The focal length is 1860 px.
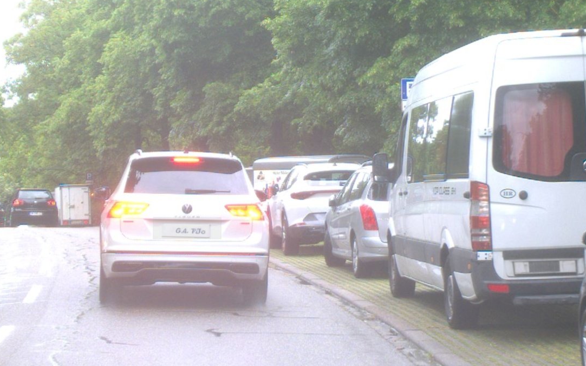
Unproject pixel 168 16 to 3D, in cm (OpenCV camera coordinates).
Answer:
(-472, -630, 7055)

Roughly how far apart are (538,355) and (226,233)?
4992mm

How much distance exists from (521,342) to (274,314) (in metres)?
3.91

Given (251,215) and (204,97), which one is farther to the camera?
(204,97)

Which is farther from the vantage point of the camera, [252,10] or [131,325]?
[252,10]

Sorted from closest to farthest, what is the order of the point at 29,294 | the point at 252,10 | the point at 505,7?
the point at 29,294
the point at 505,7
the point at 252,10

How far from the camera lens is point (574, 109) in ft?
50.1

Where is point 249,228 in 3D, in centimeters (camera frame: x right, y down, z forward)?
(-44, 45, 1890)

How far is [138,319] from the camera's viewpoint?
18.5 meters

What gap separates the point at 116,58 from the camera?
7186 cm

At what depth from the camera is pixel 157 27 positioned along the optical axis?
7133 centimetres

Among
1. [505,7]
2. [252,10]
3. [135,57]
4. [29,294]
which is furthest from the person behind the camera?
[135,57]

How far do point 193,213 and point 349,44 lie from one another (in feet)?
71.5

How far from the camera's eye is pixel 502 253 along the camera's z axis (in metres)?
15.3

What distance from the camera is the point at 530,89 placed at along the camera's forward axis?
50.2ft

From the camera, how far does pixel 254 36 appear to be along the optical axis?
6324 centimetres

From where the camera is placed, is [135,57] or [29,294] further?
[135,57]

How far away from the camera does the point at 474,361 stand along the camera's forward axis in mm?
14578

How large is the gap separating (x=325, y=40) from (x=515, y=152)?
2629cm

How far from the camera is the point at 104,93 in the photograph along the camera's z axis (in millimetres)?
76561

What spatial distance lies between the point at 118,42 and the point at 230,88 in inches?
609

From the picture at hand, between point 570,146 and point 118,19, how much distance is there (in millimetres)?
63687

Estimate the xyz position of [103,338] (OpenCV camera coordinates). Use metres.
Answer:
(-1.64, 1.34, 16.08)
